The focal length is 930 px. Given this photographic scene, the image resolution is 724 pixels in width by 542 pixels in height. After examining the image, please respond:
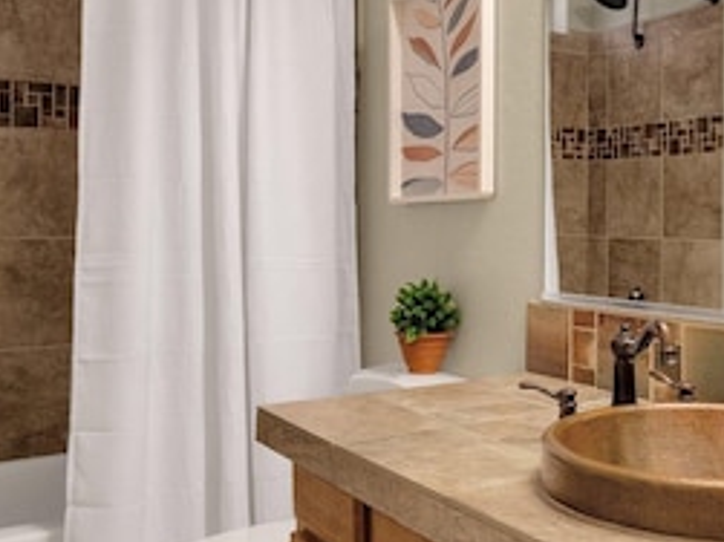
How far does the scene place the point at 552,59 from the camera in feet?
6.26

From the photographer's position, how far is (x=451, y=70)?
225 centimetres

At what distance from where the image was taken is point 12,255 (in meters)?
3.16

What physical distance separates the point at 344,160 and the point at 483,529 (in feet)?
5.71

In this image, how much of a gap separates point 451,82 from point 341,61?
0.49m

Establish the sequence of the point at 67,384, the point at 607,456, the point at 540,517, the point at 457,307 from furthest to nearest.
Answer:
1. the point at 67,384
2. the point at 457,307
3. the point at 607,456
4. the point at 540,517

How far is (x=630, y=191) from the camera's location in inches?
67.7

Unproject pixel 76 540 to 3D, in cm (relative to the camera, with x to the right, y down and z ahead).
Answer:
(-65, 63, 241)

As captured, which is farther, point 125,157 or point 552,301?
point 125,157

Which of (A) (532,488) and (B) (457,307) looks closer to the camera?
(A) (532,488)

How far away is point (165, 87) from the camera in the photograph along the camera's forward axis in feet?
7.98

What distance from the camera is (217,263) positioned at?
8.25 feet

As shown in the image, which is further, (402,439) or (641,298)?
(641,298)

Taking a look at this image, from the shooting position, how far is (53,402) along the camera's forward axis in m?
3.22

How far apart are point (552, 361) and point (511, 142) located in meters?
0.51

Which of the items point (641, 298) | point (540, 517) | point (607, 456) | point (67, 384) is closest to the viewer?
point (540, 517)

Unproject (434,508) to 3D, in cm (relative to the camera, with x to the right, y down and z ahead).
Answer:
(9, 29, 114)

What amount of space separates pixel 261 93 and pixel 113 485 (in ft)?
3.41

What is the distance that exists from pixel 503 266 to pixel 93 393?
102 cm

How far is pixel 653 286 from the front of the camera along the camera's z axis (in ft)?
5.45

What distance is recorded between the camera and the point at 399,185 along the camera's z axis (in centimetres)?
249

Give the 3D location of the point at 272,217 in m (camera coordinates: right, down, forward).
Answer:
(-0.22, -0.15, 2.56)

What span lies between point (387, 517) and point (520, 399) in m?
0.48
